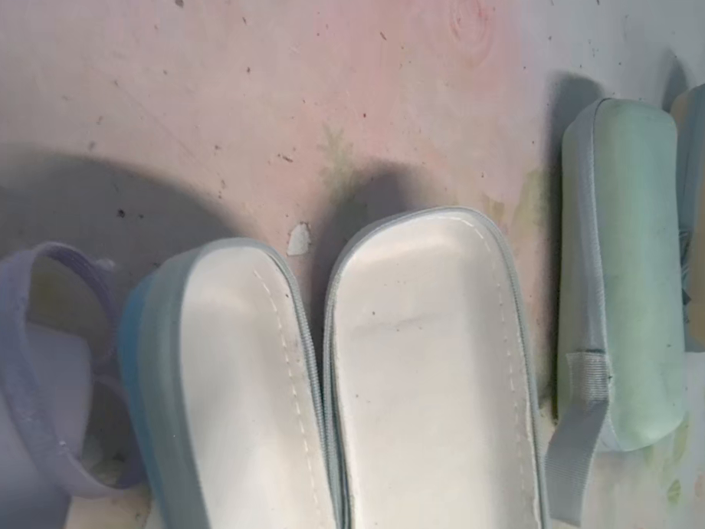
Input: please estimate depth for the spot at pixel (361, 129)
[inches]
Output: 8.1 in
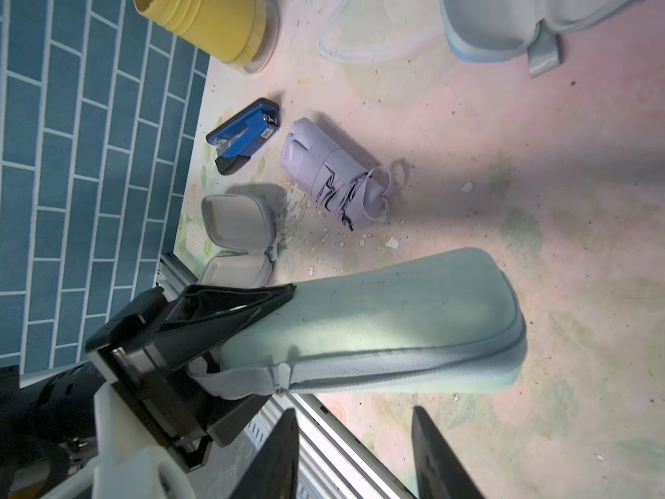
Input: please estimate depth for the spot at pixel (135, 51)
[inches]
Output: 21.5 in
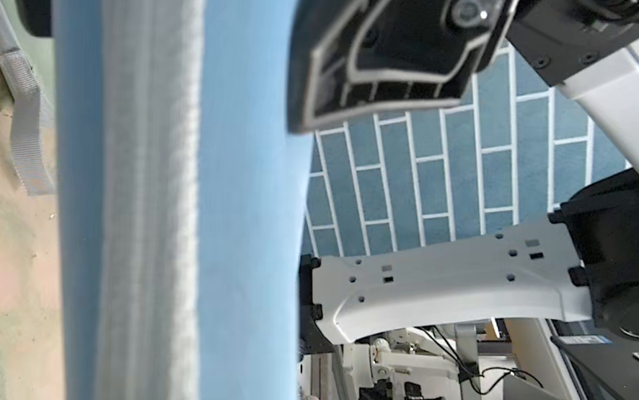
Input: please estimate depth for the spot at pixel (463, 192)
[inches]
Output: 30.4 in
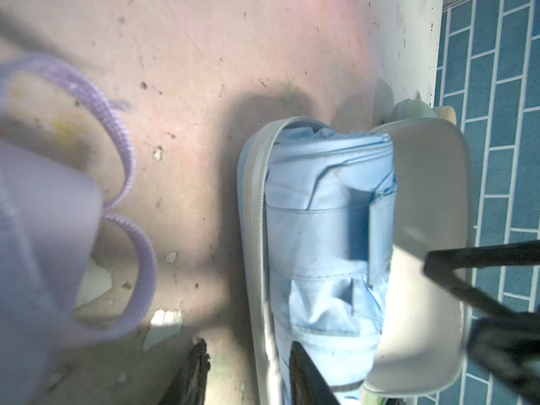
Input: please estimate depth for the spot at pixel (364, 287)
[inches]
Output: 3.8 in
